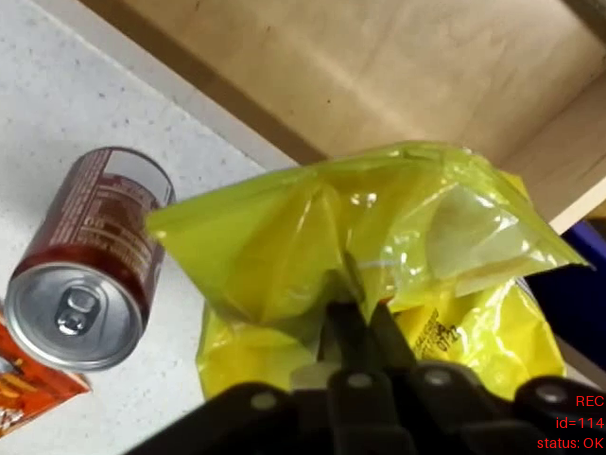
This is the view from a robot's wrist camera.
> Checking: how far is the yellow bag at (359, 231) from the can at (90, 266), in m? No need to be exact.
0.13 m
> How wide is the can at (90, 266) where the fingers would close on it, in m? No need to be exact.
0.05 m
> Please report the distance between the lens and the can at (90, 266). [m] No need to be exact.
0.26 m
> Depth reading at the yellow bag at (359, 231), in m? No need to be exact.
0.16 m
